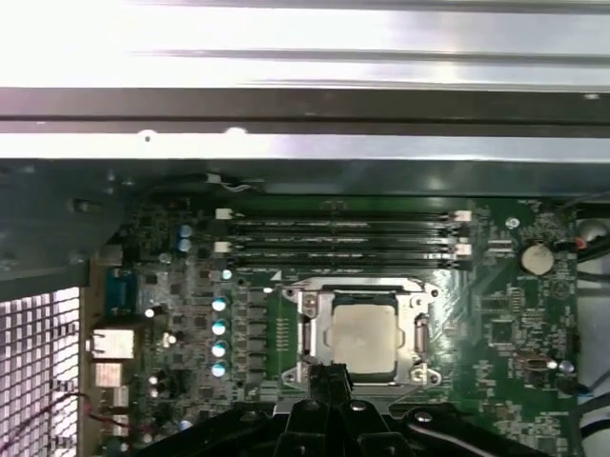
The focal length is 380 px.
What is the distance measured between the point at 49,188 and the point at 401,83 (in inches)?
9.16

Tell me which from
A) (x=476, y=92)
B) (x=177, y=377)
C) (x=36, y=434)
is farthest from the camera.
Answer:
(x=177, y=377)

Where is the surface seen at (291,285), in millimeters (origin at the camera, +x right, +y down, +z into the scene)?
(-8, 34, 245)

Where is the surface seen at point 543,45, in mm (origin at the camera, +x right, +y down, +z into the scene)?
(175, -137, 272)

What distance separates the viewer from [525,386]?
0.805 ft

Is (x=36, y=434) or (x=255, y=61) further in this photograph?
(x=255, y=61)

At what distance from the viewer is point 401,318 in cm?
23.8

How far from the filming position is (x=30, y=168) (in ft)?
0.414

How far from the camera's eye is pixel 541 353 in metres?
0.246

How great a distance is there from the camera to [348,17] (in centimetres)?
27.2

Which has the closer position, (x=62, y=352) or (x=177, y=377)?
(x=62, y=352)

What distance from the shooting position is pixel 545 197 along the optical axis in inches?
9.46

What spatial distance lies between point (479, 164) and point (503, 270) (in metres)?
0.170

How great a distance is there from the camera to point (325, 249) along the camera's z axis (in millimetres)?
246

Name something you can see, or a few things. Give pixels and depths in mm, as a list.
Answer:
- cpu [363, 334]: 238 mm

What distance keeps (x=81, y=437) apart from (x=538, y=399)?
280mm

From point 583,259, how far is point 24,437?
0.339m

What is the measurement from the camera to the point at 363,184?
0.216m
